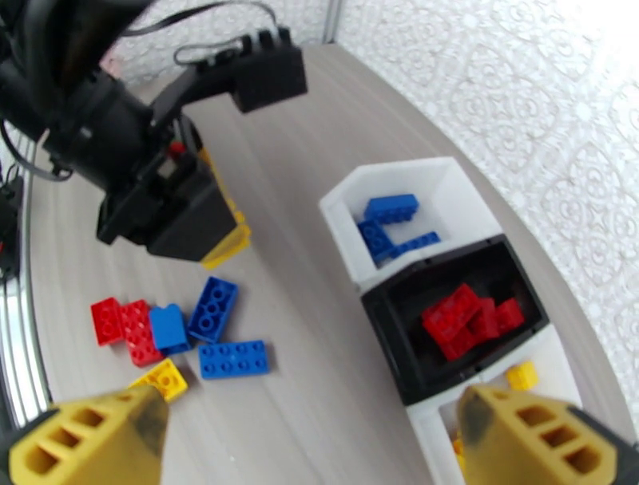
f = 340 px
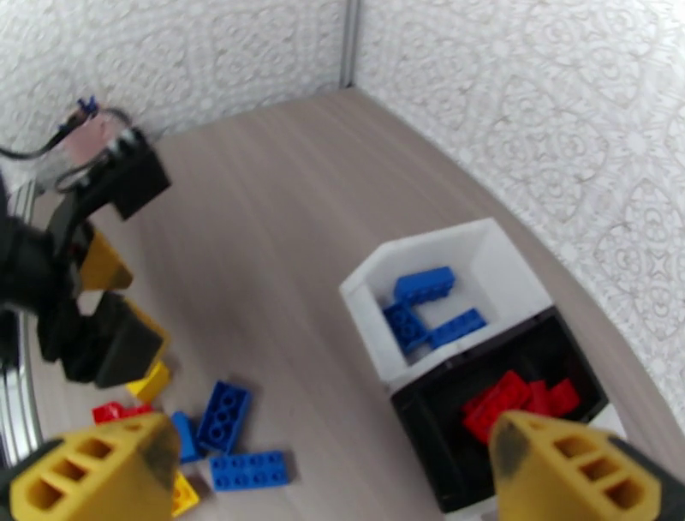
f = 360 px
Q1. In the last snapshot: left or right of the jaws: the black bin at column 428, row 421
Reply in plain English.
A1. It's right for the black bin at column 428, row 421.

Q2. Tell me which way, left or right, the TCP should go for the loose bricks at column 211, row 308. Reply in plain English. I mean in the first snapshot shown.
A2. Should be left.

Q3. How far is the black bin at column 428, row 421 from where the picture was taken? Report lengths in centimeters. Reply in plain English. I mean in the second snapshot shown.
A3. Around 26.5 cm.

